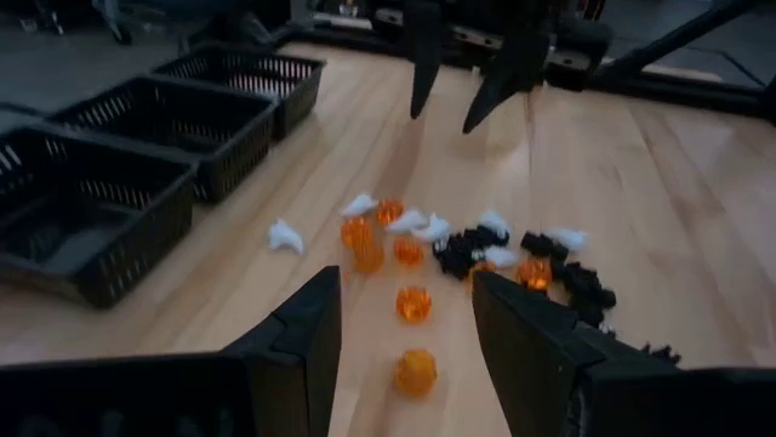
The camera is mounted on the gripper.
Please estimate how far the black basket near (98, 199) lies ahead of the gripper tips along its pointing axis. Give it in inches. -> 7.9 inches.
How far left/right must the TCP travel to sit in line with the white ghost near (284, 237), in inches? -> Left by 3.5 inches.
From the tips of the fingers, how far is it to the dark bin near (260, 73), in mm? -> 429 millimetres.
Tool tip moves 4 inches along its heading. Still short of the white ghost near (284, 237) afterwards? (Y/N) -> Y.
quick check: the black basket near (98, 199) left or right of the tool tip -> Left.
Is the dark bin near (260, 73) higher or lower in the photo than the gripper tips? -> Higher.
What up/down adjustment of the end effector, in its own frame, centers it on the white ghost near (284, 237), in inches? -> Down by 2.1 inches.
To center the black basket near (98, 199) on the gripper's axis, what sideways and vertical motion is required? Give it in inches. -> Left by 9.6 inches, down by 1.3 inches.
